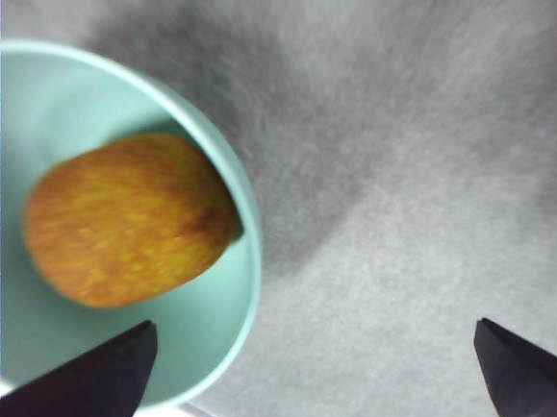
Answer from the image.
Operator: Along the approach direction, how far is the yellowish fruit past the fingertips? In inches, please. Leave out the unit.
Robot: 0.9
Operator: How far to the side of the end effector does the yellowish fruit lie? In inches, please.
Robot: 2.3 to the left
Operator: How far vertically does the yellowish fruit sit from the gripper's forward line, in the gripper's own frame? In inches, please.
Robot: 1.0 up
